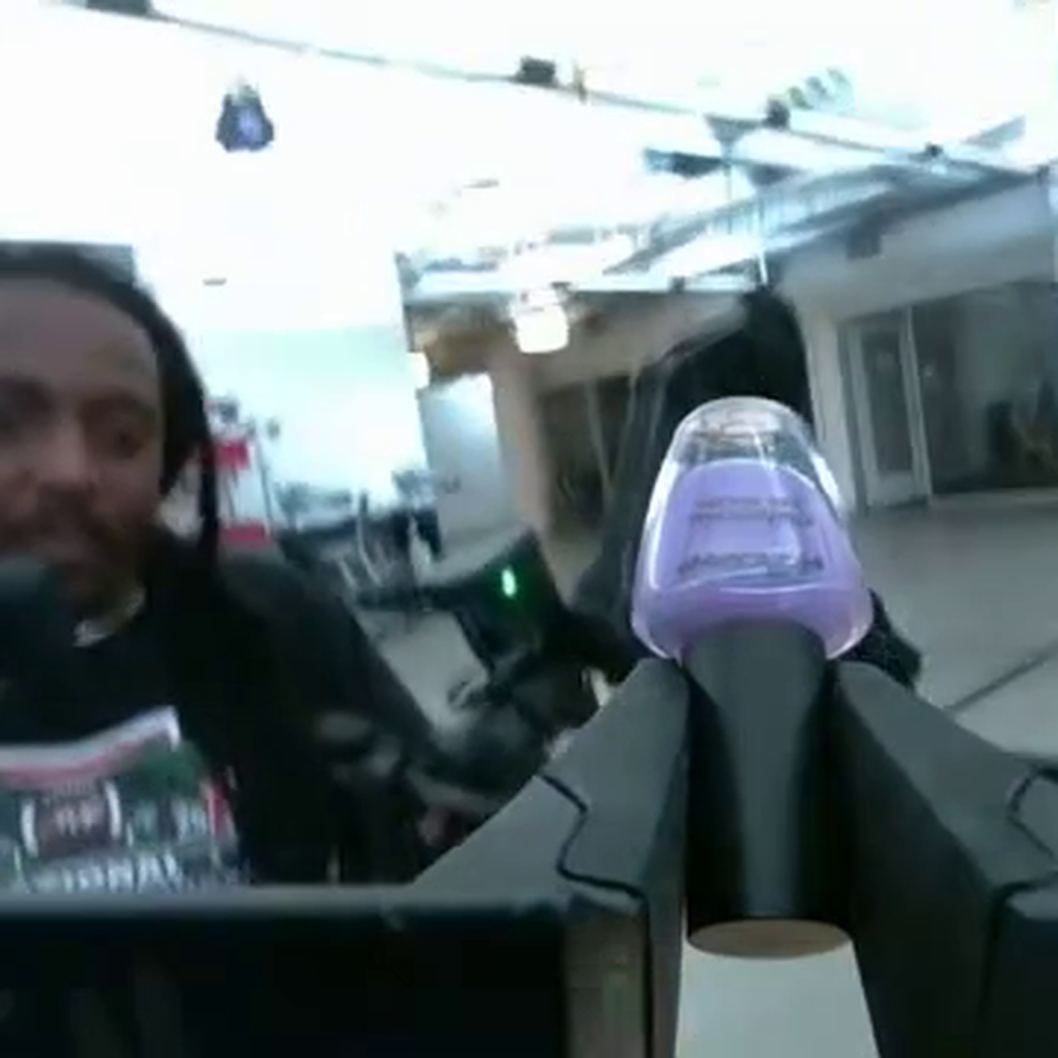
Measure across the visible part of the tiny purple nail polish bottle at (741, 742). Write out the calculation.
Physical span ~ 6.2 cm
Edges: (724, 954), (769, 400)
Span in pixels = sqrt((769 - 724)**2 + (954 - 400)**2) = 556 px
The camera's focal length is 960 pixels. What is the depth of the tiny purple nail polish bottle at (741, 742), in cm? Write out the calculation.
Depth = focal length * physical span / span in pixels = 960 * 6.2 / 556 = 10.7 cm
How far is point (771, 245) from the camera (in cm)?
500.3
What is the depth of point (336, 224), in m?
4.542
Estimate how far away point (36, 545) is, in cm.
50.6
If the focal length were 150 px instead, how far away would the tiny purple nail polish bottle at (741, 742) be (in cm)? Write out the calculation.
Depth = focal length * physical span / span in pixels = 150 * 6.2 / 556 = 1.7 cm
